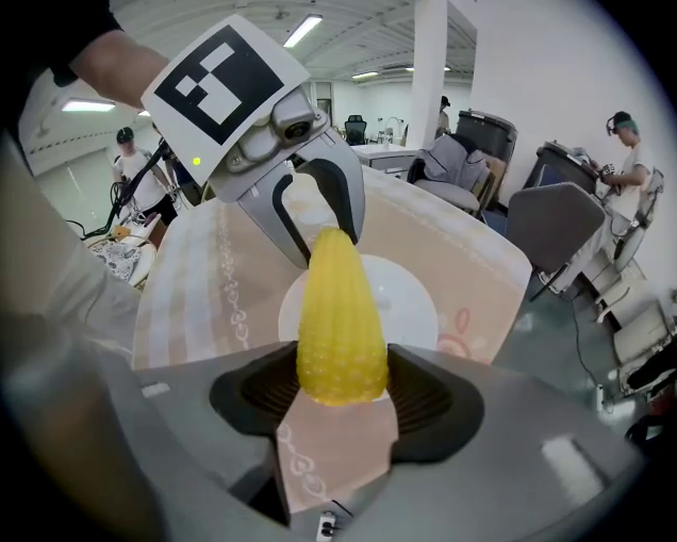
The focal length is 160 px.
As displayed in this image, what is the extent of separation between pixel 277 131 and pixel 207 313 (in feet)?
0.687

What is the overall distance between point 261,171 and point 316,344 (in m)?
0.123

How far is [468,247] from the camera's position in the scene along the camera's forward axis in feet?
0.707

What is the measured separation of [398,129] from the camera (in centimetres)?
415.0

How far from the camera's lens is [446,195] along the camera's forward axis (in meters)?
0.818

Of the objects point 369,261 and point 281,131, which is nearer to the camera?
point 281,131

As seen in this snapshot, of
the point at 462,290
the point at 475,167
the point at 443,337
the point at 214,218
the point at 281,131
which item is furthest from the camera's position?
the point at 475,167

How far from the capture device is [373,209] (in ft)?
0.964

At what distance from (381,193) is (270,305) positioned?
1.063 feet

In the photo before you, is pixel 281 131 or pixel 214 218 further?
pixel 214 218

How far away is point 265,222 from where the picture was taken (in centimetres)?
12.1

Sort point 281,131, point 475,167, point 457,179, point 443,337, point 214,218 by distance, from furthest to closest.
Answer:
point 457,179, point 475,167, point 214,218, point 443,337, point 281,131

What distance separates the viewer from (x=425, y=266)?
0.649 ft

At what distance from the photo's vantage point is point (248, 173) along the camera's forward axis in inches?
3.87

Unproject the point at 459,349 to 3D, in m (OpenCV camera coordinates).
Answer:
(0.119, 0.079, 0.128)

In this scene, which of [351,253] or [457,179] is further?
[457,179]

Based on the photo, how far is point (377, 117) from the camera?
4108mm

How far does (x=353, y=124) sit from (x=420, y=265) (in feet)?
14.453

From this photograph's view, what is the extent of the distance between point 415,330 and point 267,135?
0.203 metres

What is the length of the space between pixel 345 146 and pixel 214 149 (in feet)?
0.308

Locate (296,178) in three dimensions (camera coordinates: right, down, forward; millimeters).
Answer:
(-127, -278, 433)

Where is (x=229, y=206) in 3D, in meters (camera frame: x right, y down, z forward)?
(-0.283, -0.166, 0.351)

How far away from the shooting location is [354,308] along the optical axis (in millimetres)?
95
